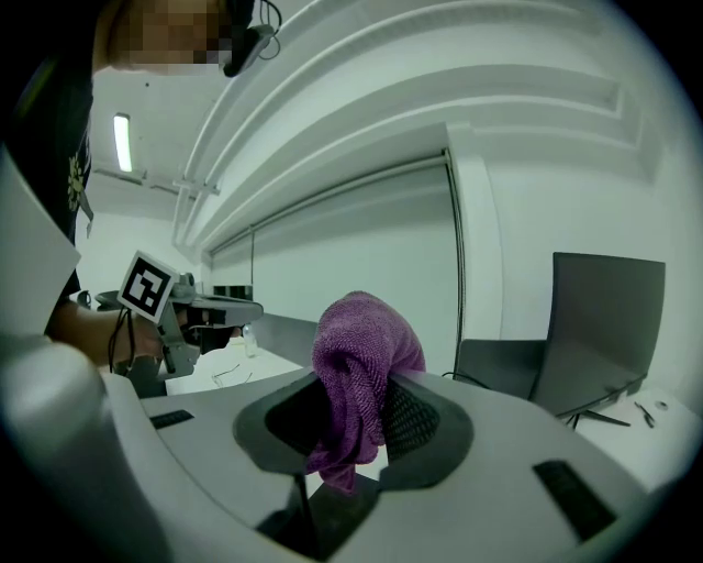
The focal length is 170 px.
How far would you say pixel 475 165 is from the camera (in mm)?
423

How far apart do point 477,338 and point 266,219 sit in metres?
1.690

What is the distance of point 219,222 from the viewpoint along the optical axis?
1688 millimetres

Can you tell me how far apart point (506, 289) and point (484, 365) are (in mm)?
238

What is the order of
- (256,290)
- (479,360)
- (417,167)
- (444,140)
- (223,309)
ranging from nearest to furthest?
1. (223,309)
2. (479,360)
3. (444,140)
4. (417,167)
5. (256,290)

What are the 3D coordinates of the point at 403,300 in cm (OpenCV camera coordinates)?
(23.3, 9.9, 77.4)

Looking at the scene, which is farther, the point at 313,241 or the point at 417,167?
the point at 313,241

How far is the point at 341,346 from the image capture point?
0.255 ft

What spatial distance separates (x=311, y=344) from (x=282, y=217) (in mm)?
1083

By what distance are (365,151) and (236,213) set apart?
139.2cm

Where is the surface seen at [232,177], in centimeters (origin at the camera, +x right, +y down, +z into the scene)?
(-116.6, -97.3, 120.5)

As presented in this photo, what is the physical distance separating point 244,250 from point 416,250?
1801 millimetres

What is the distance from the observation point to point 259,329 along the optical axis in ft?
3.092

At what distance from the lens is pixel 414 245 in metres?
0.747

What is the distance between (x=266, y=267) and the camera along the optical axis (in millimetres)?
1390

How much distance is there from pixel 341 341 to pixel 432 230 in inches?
30.19

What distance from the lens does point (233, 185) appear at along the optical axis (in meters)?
1.197

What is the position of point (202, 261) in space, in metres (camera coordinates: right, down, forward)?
(-2.640, -0.329, 2.254)

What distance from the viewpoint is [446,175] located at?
65.8 cm

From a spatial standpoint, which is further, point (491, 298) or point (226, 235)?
point (226, 235)

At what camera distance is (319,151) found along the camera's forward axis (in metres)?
0.826

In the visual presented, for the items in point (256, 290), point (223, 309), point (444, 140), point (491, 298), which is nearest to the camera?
point (223, 309)

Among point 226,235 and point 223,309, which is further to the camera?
point 226,235
